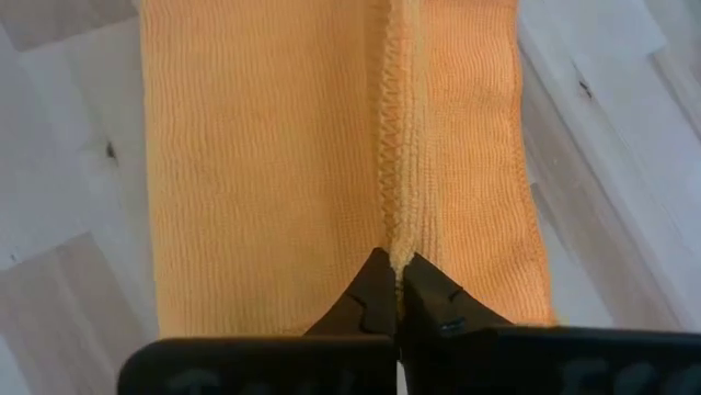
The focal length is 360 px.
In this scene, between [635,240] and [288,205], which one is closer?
[288,205]

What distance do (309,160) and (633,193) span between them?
174 mm

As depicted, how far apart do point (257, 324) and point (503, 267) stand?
0.108 m

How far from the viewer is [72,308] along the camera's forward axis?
0.421ft

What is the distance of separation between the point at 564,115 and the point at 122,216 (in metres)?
0.214

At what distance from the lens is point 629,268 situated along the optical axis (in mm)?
181

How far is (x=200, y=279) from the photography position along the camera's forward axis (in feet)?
0.437

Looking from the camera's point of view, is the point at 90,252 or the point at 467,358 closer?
the point at 467,358

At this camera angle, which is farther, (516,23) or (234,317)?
(516,23)

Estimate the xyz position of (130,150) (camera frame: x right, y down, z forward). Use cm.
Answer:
(-8.7, -1.9, 14.0)

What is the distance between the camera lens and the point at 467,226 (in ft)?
0.520

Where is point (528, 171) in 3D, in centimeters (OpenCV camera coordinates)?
(8.9, -1.4, 17.7)

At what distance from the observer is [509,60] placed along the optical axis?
0.179 metres

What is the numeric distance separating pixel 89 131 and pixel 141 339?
83 mm

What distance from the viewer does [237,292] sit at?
13.5 cm

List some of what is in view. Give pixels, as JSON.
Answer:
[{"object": "stitched hem", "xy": [398, 237]}]

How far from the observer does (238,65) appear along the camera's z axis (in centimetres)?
15.0

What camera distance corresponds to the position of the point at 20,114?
5.28 inches
